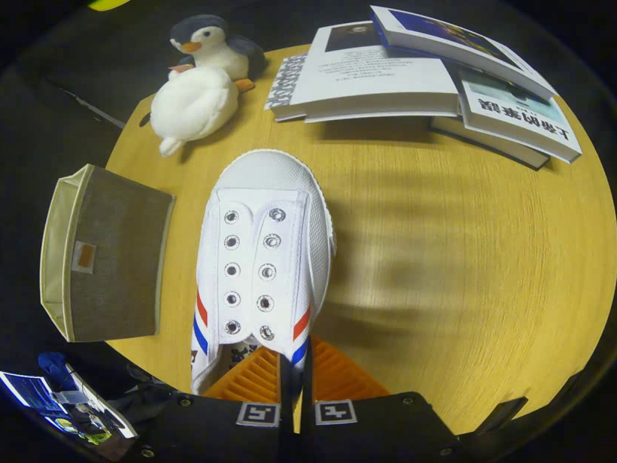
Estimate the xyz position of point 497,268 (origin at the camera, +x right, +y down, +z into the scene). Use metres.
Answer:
(0.210, 0.043, 0.208)

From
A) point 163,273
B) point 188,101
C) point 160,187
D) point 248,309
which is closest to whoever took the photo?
point 248,309

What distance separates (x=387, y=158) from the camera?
27.0 centimetres

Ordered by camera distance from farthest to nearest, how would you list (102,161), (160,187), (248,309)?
(102,161), (160,187), (248,309)

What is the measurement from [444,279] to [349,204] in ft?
0.466

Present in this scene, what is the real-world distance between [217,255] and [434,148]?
0.274 metres

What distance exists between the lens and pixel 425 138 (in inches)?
10.20

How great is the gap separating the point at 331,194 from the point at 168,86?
13.26 inches

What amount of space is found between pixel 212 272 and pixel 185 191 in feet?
1.010

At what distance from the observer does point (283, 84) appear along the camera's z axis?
11.72 inches

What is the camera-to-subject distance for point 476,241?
0.222 metres

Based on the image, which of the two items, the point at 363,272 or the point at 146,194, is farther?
the point at 146,194

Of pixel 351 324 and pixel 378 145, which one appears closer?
pixel 351 324

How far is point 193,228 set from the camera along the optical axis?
34.1cm

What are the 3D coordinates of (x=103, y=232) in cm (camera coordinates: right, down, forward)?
(-26.2, -0.3, 23.2)

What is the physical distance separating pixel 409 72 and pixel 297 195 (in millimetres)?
194

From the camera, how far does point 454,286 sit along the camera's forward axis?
8.71 inches

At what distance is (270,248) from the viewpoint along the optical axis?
0.117m

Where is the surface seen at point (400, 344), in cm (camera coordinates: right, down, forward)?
(10.2, 13.8, 22.6)

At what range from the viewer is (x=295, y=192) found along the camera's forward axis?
0.124 meters

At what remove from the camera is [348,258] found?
26.3 centimetres

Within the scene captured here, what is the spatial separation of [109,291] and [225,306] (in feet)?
0.866
